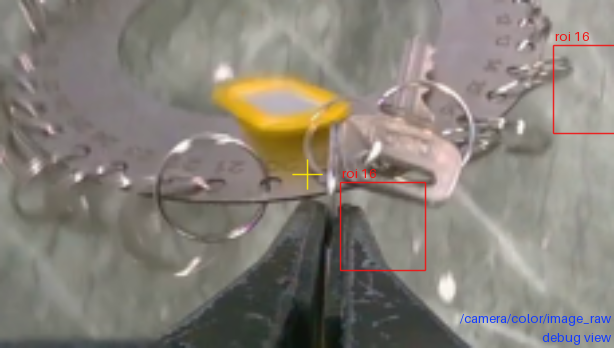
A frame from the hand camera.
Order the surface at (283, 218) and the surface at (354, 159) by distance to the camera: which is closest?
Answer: surface at (354, 159)
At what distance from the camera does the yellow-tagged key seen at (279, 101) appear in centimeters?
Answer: 15.7
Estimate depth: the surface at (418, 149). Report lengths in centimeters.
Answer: 14.6
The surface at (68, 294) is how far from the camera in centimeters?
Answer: 19.8
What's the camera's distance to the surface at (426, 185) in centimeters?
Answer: 14.8
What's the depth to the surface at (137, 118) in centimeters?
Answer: 18.2
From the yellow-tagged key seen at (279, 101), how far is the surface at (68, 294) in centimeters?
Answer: 8.3
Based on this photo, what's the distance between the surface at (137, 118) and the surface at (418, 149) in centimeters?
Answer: 7.3
